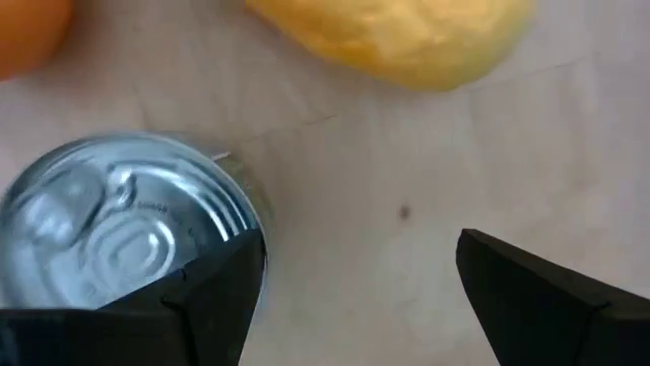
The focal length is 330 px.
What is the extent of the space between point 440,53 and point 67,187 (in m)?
0.115

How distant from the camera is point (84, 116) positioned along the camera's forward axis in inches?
4.38

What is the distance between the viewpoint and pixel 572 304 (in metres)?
0.061

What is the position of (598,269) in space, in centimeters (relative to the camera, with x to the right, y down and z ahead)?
(10.9, 3.4, 13.1)

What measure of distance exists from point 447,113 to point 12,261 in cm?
14.9

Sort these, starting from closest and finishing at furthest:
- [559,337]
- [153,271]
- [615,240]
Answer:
[559,337]
[153,271]
[615,240]

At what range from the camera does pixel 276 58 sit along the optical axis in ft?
0.358

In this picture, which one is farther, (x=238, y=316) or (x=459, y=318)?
(x=459, y=318)

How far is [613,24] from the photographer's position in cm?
11.0

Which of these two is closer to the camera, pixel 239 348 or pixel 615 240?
pixel 239 348

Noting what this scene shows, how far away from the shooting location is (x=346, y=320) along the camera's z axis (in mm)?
133

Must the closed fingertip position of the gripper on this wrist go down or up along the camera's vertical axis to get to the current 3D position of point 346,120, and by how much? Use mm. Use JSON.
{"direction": "up", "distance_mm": 41}

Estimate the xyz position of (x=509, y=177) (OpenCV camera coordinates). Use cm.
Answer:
(6.7, -0.3, 12.1)

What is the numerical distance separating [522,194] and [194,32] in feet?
0.425

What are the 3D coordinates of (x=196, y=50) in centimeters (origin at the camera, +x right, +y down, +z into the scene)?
(-4.3, -4.5, 10.8)

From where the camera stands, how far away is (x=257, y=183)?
0.119 meters

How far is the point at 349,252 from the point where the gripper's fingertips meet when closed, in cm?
1.8

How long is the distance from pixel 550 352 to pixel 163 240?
0.348 ft

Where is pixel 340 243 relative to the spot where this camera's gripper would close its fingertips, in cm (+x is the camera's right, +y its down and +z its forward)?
(-0.6, 0.4, 1.6)

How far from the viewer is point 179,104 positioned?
111 millimetres

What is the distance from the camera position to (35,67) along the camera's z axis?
0.345ft

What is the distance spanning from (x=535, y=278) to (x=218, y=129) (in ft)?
0.333

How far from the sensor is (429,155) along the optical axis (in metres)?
0.118

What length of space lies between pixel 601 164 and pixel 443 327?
0.087m

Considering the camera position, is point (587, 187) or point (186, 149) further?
point (587, 187)

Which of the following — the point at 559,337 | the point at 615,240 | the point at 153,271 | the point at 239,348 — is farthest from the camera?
the point at 615,240

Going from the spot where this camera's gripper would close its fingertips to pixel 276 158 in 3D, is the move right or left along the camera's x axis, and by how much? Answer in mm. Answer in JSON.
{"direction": "left", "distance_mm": 29}
